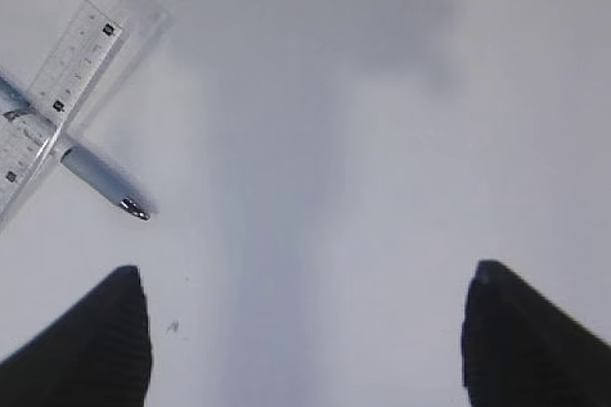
The straight-line distance between the gripper tips and the ruler at x=91, y=39 is 24 cm.
